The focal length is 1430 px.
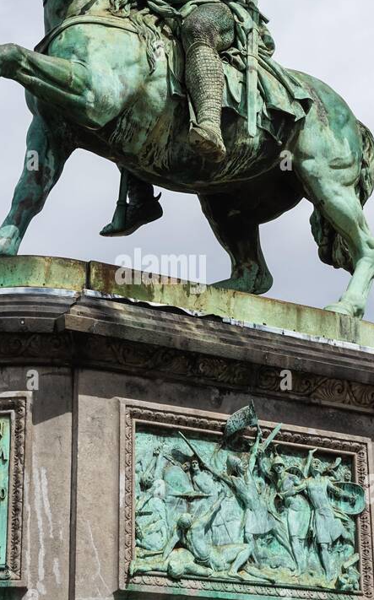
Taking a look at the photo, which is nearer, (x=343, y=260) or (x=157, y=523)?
(x=157, y=523)

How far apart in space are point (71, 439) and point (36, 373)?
564mm

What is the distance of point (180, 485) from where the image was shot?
433 inches

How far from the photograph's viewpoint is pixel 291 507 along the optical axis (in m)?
11.6

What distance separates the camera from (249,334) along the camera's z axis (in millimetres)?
11815

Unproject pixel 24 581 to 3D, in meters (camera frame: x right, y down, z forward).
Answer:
(-1.15, 2.01, 10.14)

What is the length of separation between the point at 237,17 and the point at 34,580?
5.78m

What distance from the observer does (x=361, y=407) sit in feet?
40.6

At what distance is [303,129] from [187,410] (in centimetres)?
349

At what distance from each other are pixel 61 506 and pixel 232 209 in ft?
15.4

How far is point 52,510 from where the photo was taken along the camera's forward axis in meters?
10.4

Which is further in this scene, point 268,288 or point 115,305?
point 268,288

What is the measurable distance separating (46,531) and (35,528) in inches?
3.0

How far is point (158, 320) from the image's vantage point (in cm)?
1119

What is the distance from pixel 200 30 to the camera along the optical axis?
12.6m

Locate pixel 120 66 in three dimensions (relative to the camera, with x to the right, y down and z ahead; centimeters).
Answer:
(-57, -199, 1214)

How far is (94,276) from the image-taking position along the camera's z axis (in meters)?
11.4

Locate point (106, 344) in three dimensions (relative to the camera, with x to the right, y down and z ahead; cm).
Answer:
(-60, 34, 1075)

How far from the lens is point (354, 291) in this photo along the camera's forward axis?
43.8 feet

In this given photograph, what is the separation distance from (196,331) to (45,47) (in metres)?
3.00

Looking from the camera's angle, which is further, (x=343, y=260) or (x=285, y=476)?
(x=343, y=260)
